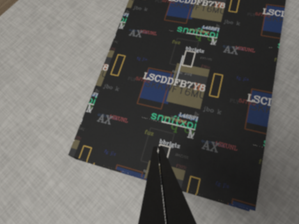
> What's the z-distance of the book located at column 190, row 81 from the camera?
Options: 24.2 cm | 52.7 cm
24.2 cm
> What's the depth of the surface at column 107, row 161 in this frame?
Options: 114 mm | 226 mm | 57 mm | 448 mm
226 mm
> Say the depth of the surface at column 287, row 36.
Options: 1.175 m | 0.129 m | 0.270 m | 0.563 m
0.270 m
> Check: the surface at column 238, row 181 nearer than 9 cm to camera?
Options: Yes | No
No
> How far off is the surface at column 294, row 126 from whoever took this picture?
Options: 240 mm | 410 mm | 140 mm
240 mm
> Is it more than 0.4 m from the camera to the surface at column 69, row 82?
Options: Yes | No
No
